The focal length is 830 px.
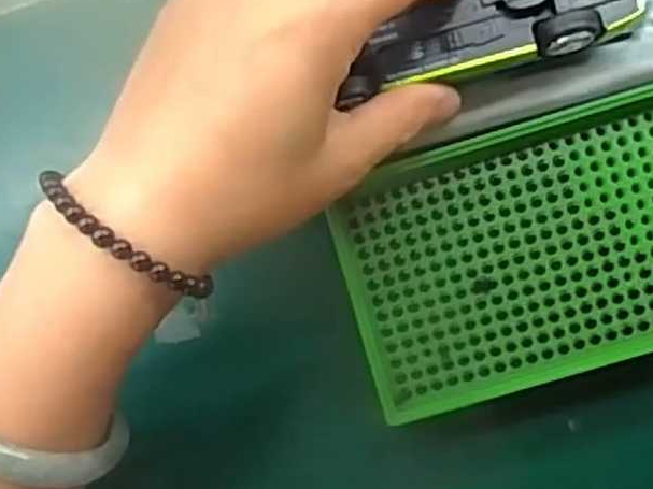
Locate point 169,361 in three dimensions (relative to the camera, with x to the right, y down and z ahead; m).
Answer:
(-0.061, 0.045, 0.323)

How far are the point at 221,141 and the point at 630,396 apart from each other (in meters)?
0.185

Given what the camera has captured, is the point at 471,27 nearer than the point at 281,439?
Yes

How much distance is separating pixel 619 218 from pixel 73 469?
0.674 feet

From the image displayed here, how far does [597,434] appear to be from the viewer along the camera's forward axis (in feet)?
1.022

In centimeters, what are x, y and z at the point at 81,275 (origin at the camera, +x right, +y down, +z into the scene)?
(-6.8, 0.9, 23.4)

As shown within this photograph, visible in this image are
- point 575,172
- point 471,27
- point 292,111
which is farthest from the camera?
point 575,172

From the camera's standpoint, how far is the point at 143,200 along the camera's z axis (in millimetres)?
234

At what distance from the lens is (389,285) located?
0.308 metres

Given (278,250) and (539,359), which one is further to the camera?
(278,250)

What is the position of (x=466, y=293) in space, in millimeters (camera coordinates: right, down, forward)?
(52, 18, 305)

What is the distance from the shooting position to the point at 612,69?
11.55 inches

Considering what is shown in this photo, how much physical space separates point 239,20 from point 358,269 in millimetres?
105

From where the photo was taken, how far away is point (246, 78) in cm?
23.0

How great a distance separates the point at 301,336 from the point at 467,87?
0.374 feet

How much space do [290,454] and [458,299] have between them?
0.089 m

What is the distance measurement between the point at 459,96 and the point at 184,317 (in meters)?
0.134

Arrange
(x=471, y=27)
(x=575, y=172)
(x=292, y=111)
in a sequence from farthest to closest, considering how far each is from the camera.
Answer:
(x=575, y=172)
(x=471, y=27)
(x=292, y=111)

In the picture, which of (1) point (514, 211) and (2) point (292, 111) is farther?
(1) point (514, 211)

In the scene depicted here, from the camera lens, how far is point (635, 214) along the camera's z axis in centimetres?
30.2

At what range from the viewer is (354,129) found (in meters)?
0.259

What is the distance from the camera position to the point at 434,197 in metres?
0.310

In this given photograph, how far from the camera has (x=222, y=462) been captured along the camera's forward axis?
32.0 cm
